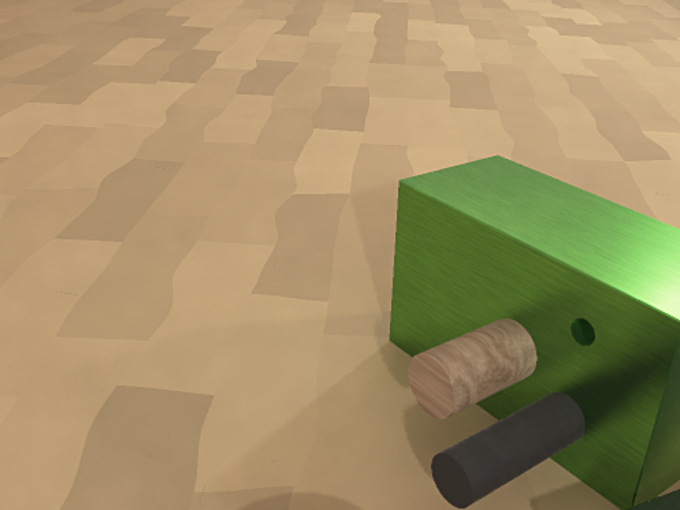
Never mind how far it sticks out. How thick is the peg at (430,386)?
~2.1 cm
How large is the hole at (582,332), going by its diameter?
~0.9 cm
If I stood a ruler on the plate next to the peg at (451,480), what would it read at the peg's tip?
~4.9 cm
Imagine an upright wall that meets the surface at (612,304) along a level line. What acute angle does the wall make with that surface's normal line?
~90°
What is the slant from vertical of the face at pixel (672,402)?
~0°
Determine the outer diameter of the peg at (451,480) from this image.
~1.7 cm
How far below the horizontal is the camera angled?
~27°
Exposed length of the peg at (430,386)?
~3.6 cm
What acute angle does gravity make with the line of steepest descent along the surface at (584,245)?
~90°
